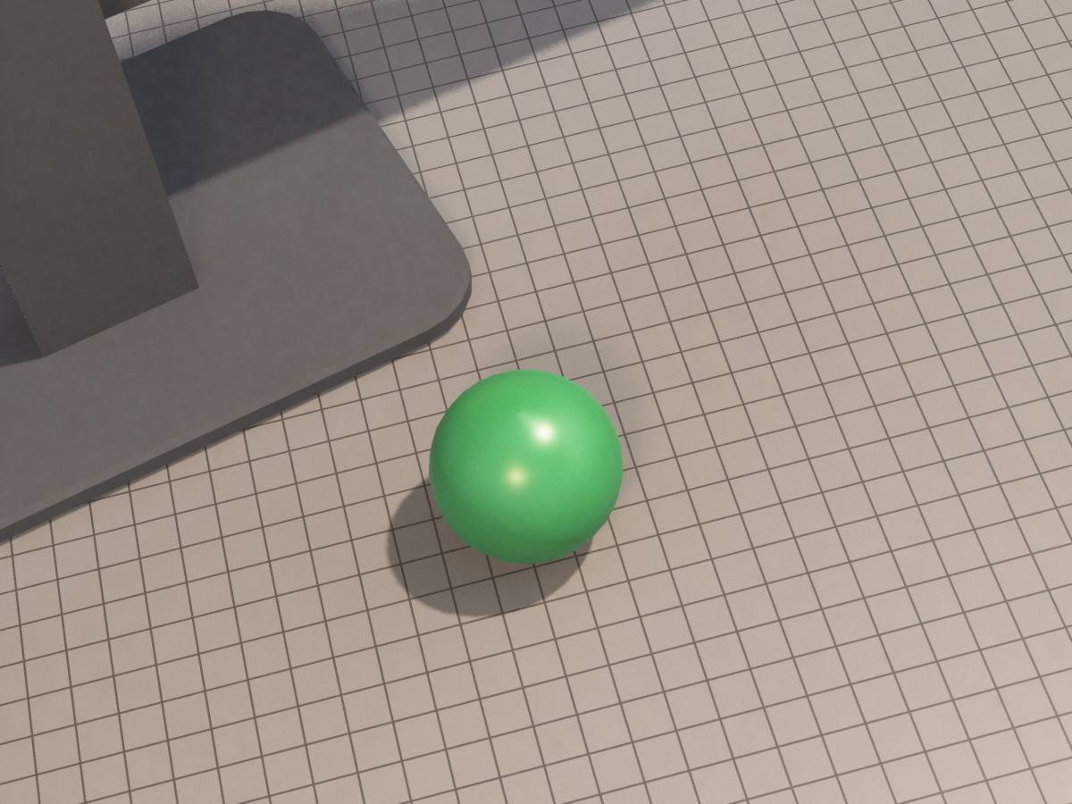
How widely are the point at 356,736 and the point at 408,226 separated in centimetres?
18.3

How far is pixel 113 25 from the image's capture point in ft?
2.557

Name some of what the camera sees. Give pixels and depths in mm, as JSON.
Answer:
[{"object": "ball", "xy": [525, 466], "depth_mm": 582}]

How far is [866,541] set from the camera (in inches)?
24.33

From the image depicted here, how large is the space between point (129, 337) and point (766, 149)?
0.223 m

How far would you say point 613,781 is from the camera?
0.580m

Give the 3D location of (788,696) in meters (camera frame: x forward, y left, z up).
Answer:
(0.591, -0.071, -0.083)

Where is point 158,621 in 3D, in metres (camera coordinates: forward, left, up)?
(0.625, 0.113, -0.066)

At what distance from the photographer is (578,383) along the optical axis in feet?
2.172

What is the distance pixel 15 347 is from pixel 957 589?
309mm

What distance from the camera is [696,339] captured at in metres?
0.668

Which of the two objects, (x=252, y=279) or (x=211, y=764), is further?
(x=252, y=279)

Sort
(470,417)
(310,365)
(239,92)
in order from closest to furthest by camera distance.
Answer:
(470,417), (310,365), (239,92)

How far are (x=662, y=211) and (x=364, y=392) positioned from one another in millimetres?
120

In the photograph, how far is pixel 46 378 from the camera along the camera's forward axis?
0.670 meters

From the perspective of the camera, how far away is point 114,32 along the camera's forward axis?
30.59 inches

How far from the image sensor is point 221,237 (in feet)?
2.293

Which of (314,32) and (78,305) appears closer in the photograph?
(78,305)
